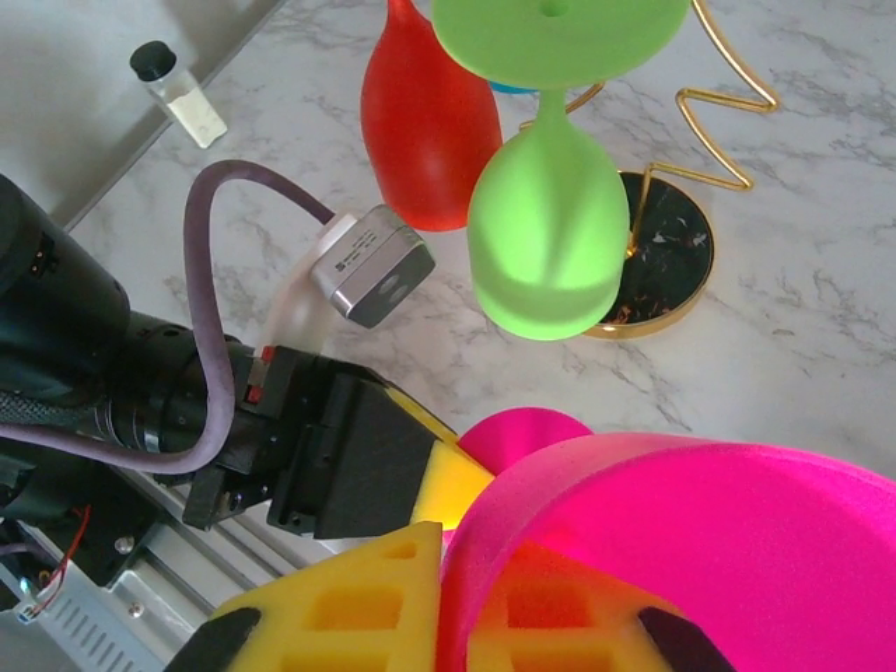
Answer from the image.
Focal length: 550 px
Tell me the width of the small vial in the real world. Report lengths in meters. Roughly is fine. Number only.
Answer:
0.04
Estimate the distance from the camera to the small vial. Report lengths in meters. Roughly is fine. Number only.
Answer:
0.56
